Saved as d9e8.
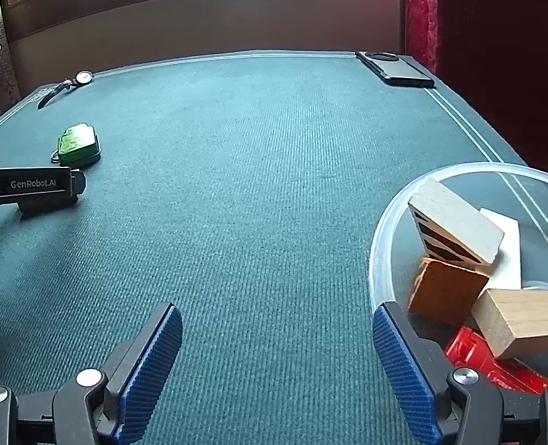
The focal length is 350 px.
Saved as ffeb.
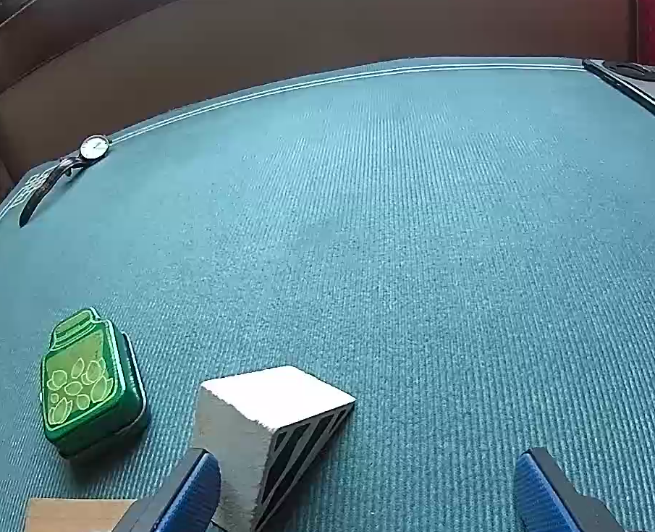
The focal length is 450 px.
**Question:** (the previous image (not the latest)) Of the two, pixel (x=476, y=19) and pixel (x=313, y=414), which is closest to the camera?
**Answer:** pixel (x=313, y=414)

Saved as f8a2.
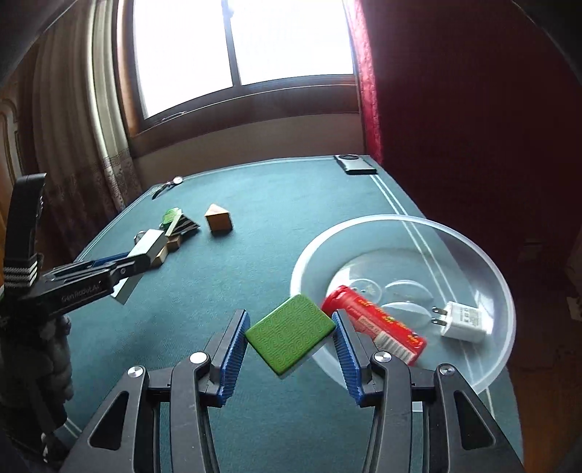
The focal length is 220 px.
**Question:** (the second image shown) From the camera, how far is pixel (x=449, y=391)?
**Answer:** 13.6 cm

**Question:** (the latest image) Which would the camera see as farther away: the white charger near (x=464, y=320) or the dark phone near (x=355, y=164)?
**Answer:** the dark phone

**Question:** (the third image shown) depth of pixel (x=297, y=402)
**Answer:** 14.4 cm

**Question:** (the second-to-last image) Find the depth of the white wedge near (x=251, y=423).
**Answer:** 10.8 cm

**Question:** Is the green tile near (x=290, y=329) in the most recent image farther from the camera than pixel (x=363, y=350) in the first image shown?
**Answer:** no

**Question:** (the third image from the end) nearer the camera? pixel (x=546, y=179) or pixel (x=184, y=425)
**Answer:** pixel (x=184, y=425)

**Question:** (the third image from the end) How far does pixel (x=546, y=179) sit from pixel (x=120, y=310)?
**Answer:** 30.1 cm

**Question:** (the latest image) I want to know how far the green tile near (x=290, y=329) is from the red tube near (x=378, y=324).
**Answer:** 8.7 cm

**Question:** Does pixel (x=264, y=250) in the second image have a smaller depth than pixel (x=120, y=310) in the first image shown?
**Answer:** no

